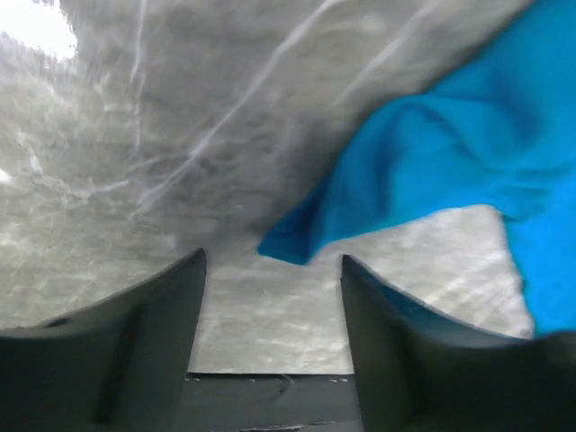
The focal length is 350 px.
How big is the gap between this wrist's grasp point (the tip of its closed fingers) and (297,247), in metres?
0.03

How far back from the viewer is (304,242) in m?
0.17

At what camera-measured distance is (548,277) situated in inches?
10.82

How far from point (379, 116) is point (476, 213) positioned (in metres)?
0.11

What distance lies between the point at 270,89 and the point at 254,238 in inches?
2.81

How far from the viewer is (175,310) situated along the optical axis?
0.348 ft

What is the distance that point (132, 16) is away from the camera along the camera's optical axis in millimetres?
103

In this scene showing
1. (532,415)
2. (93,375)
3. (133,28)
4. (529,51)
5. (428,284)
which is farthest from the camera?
(428,284)

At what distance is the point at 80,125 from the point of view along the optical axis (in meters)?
0.12

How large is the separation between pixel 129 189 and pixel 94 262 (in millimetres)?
42

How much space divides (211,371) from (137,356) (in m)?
0.17

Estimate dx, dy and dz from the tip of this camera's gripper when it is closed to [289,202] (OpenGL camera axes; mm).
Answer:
(7, 25, -13)

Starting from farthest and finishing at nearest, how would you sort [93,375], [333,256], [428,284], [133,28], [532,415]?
[428,284] > [333,256] > [133,28] > [93,375] > [532,415]

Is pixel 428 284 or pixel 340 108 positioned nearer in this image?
pixel 340 108

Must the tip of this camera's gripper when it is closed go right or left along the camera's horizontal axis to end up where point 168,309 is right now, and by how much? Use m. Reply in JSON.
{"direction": "left", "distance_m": 0.028}

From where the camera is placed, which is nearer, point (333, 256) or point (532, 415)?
point (532, 415)

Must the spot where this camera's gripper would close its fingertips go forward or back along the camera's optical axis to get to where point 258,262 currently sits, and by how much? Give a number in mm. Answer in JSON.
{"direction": "forward", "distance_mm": 31}

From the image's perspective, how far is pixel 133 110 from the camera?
0.12m

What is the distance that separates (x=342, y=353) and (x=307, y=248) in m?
0.13

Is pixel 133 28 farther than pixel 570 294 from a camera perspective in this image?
No

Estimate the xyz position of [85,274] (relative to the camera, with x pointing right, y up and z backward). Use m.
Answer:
(-0.090, -0.025, -0.156)

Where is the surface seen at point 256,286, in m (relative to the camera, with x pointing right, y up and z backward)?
(-0.016, -0.037, -0.191)

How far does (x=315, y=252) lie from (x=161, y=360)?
92 mm

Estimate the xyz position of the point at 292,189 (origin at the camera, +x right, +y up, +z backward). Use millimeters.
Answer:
(2, 13, -158)

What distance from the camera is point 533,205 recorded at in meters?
0.20

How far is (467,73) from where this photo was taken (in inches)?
5.35

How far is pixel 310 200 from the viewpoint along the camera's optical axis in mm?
162
